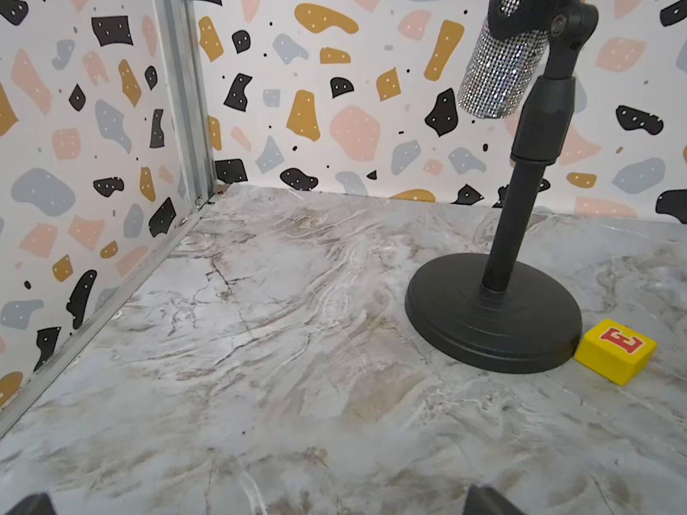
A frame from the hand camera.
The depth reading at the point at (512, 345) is 11.3 inches.
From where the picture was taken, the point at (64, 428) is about 8.7 inches away.
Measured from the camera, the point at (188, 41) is 17.7 inches away.
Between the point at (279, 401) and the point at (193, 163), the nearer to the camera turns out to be the point at (279, 401).
